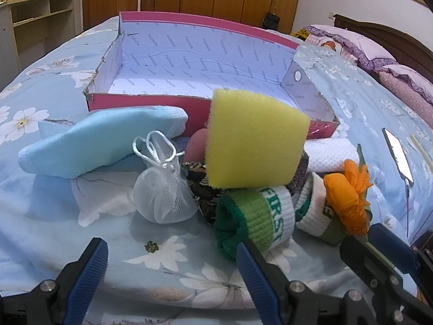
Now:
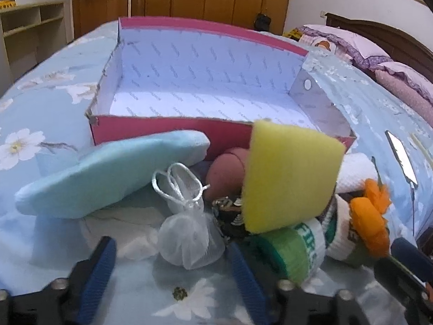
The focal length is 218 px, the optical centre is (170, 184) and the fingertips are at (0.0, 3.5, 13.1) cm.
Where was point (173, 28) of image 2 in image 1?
[169, 21]
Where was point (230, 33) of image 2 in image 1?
[223, 27]
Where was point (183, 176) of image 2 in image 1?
[160, 142]
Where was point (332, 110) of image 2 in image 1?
[319, 99]
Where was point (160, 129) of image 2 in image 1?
[145, 104]
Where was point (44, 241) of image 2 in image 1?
[40, 197]
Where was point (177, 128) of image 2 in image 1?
[160, 103]
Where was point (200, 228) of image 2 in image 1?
[169, 183]
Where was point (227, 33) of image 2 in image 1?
[219, 27]
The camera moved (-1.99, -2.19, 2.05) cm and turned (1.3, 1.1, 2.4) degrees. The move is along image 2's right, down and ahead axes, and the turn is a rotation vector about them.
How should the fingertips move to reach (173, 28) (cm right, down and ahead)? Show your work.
Match in image 1: (169, 21)
Lens distortion: too large to triangulate
Depth by eye ≈ 22.8 cm
Right of the camera ≈ 0.4 cm
Down from the camera ≈ -20.0 cm
Offset = (right, down, depth) − fingertips = (0.4, -20.0, 22.8) − (0.0, 3.5, 13.1) = (0.4, -23.5, 9.7) cm
Between the fingers? no
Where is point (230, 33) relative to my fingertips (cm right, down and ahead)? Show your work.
Match in image 1: (223, 27)
Lens distortion: too large to triangulate
Depth by eye ≈ 23.2 cm
Right of the camera ≈ 8.0 cm
Down from the camera ≈ -20.1 cm
Offset = (right, down, depth) − fingertips = (8.0, -20.1, 23.2) − (0.0, 3.5, 13.1) = (8.0, -23.6, 10.1) cm
Between the fingers? no
